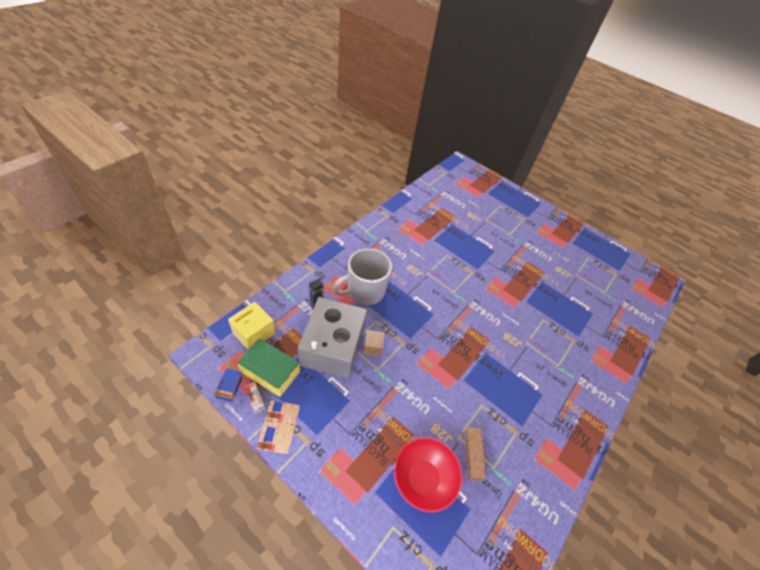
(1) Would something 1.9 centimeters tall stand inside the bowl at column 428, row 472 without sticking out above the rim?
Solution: Yes
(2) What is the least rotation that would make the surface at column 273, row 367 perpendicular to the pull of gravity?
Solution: 0 degrees
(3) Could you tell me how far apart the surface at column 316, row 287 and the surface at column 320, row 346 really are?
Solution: 13.0 centimeters
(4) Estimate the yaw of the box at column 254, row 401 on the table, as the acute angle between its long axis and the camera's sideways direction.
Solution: 60 degrees
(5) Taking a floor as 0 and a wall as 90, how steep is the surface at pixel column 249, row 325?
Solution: 0 degrees
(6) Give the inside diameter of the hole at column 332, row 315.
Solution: 3.4 centimeters
